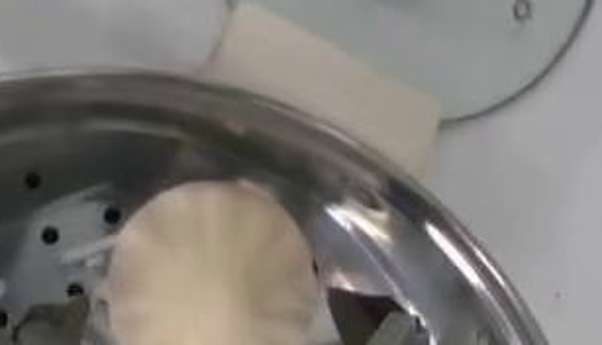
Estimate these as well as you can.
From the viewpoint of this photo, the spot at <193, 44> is 40.6cm away.
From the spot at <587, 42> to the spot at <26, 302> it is 42.4cm.
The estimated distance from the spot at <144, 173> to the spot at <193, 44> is 18.4cm.
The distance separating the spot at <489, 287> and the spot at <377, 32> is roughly 26.6cm.
